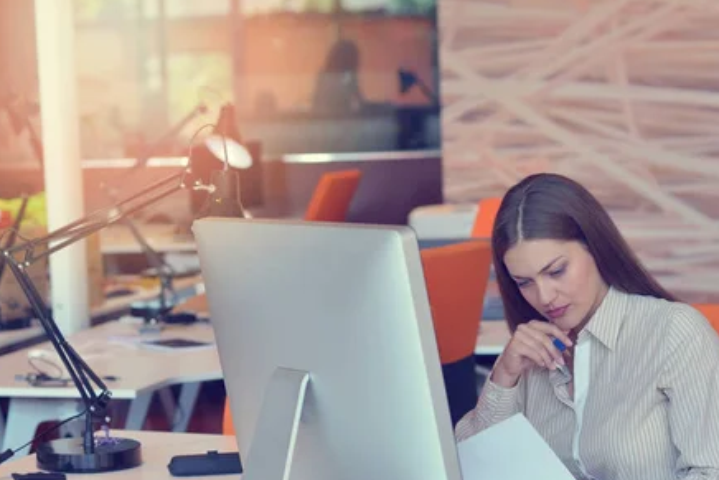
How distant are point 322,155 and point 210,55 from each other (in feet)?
3.06

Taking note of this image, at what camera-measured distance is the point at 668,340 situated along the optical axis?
2.31m

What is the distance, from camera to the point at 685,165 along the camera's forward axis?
644 centimetres

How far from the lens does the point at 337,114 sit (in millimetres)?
8244

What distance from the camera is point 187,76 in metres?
8.52

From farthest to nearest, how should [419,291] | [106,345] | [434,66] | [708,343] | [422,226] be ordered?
[434,66] → [422,226] → [106,345] → [708,343] → [419,291]

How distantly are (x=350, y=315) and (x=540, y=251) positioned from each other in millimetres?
619

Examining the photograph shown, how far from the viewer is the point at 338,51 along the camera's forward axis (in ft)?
27.2

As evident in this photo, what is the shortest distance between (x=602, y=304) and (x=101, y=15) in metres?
6.61

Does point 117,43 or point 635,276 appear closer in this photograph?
point 635,276

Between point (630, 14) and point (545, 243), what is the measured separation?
4.22m

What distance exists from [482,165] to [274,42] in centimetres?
216

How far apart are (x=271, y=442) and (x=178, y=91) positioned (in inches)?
265

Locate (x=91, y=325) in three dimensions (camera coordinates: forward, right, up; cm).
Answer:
(489, -88, -28)

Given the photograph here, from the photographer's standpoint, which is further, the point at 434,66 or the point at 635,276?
the point at 434,66

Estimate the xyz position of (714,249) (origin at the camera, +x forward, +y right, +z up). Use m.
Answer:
(6.45, 1.55, -0.04)

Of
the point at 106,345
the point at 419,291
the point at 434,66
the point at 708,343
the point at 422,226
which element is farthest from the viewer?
the point at 434,66

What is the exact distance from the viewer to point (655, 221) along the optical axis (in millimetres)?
6475

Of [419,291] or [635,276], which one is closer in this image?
[419,291]

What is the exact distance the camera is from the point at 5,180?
8.27 meters

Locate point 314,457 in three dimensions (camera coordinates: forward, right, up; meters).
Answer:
(2.03, -0.06, -0.30)

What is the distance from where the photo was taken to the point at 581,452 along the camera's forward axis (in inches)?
94.7

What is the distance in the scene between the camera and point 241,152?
3.31 m
